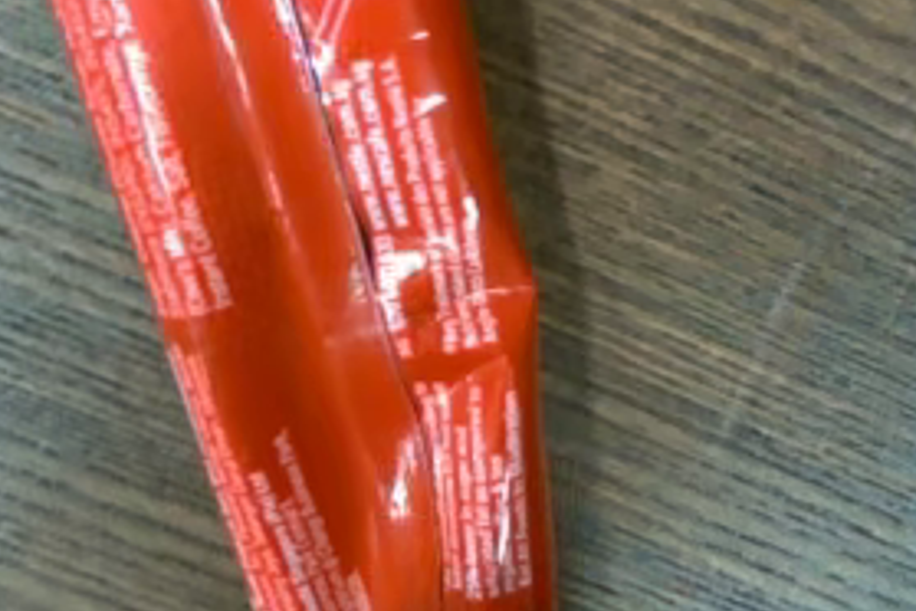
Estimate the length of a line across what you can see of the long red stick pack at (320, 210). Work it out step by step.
Actual size ≈ 2.8 cm
Edges: (142, 263), (495, 159)
Size in pixels = √((495 − 142)² + (263 − 159)²) = 368 px
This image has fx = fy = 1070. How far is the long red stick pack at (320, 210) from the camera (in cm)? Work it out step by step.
Distance = focal length × actual size / size in pixels = 1070 × 2.8 / 368 = 8.1 cm
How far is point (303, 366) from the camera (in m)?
0.09
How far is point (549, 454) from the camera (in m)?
0.10
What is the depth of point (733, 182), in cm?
8.7
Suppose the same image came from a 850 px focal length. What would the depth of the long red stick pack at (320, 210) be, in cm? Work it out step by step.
Distance = focal length × actual size / size in pixels = 850 × 2.8 / 368 = 6.5 cm
